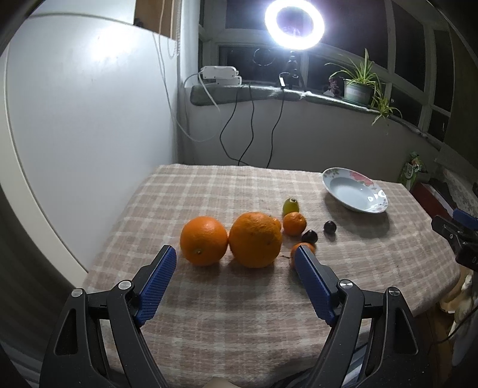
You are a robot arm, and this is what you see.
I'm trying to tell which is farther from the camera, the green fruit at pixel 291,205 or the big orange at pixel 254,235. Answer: The green fruit.
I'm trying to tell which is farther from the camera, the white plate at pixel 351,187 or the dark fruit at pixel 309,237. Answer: The white plate.
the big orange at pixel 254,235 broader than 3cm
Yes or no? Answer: Yes.
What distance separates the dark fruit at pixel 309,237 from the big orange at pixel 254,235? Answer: 0.108m.
